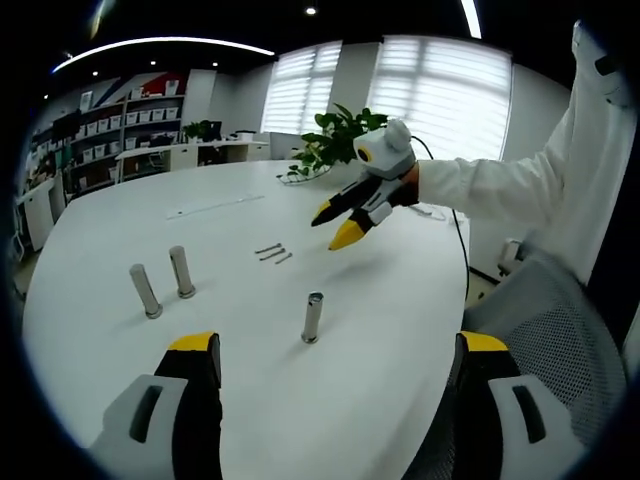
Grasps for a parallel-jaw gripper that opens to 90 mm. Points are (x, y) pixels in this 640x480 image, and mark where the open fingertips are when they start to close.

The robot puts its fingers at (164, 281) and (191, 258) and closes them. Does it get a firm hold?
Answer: Yes

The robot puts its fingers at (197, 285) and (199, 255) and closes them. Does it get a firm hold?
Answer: No

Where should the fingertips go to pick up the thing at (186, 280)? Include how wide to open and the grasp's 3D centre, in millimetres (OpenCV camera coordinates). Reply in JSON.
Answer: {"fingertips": [[166, 275], [196, 267]], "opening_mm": 42, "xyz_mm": [-184, 34, 206]}

